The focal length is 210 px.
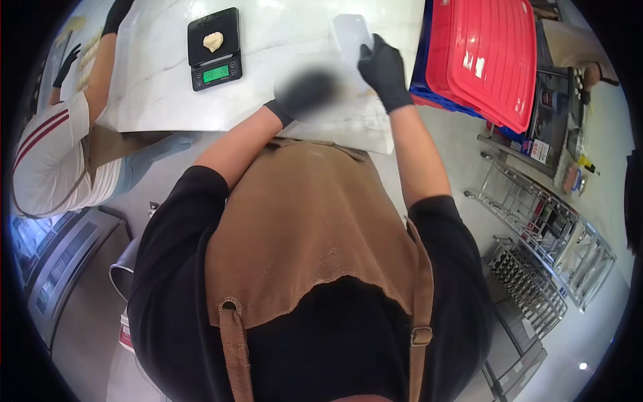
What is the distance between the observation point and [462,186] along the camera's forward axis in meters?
1.858

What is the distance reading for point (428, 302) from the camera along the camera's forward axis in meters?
0.163

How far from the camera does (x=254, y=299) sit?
0.484 feet

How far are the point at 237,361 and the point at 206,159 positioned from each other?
0.313 meters

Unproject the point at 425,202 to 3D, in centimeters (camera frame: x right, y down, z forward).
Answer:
(17.6, 0.0, 34.2)

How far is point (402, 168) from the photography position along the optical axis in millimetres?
359

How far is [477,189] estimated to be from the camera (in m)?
1.925

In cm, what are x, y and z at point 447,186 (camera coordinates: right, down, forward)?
(22.0, -3.0, 33.2)

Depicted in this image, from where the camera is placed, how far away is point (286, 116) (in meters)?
0.383

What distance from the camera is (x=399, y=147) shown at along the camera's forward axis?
0.340 meters

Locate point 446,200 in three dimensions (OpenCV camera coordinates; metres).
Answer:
(0.219, -0.005, 0.331)

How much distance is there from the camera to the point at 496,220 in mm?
2130

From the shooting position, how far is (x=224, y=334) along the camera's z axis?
0.123 meters
